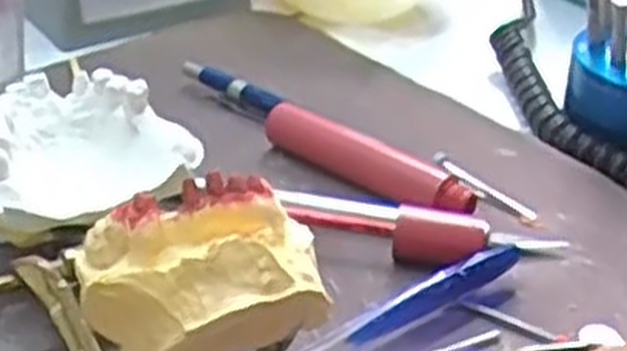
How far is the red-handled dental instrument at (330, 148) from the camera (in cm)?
39.6
